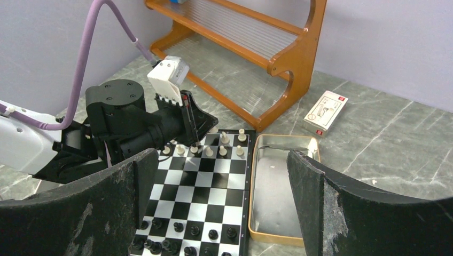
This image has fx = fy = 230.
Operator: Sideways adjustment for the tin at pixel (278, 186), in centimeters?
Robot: 9.6 cm right.
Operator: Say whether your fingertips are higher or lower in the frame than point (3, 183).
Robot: Higher.
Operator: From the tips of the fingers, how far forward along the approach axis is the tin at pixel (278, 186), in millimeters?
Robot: 116 mm.
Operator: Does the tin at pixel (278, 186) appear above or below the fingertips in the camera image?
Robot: Below.
